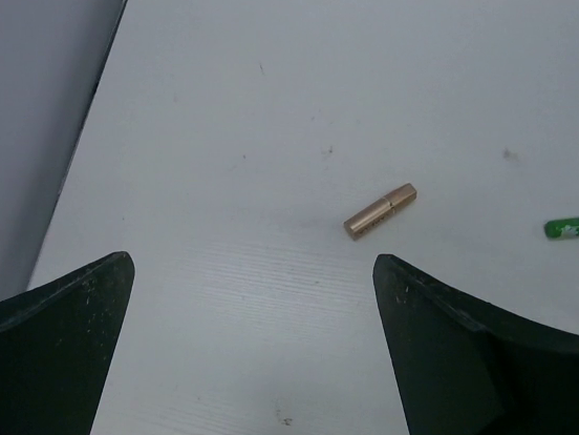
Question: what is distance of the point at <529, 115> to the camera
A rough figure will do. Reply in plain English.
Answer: The depth is 46 centimeters.

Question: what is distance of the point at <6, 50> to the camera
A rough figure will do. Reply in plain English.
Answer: The depth is 38 centimeters.

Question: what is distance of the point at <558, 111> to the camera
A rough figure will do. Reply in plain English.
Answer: The depth is 46 centimeters.

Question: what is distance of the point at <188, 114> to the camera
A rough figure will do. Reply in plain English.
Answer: The depth is 47 centimeters.

